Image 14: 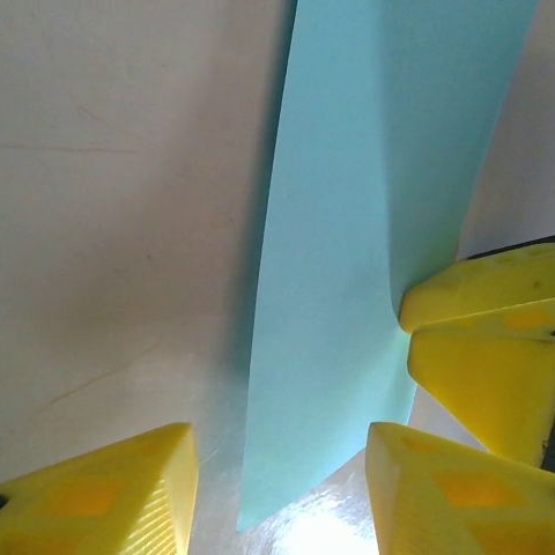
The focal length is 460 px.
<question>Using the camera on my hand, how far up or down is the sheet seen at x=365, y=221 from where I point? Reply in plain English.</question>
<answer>It's 2.9 cm up.</answer>
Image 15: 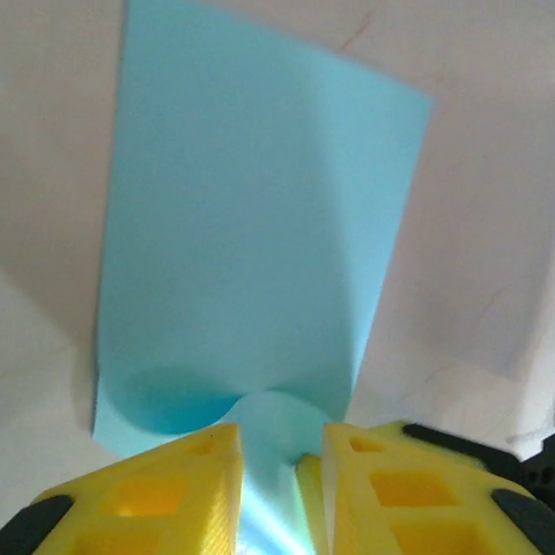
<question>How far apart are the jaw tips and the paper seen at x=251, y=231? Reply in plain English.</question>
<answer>5.6 cm in a straight line.</answer>
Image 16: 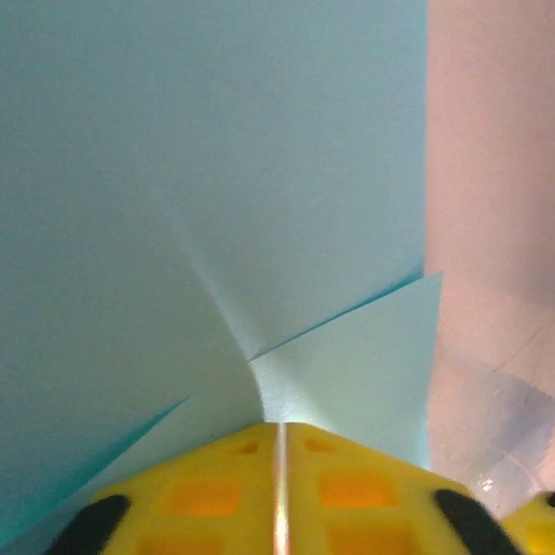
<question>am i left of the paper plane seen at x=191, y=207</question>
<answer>no</answer>
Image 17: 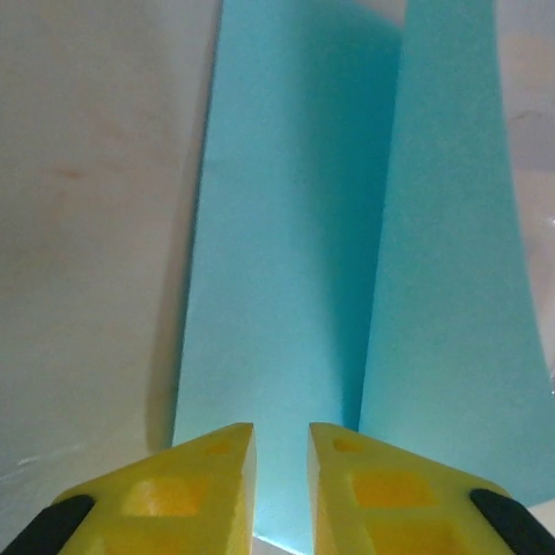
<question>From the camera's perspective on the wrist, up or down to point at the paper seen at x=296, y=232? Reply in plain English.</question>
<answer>Up, in the image.</answer>
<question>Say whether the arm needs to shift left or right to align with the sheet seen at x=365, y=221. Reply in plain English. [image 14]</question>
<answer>Right, I think.</answer>
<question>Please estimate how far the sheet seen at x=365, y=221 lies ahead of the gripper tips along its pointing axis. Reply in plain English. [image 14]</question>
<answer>5.9 cm in the pointing direction.</answer>
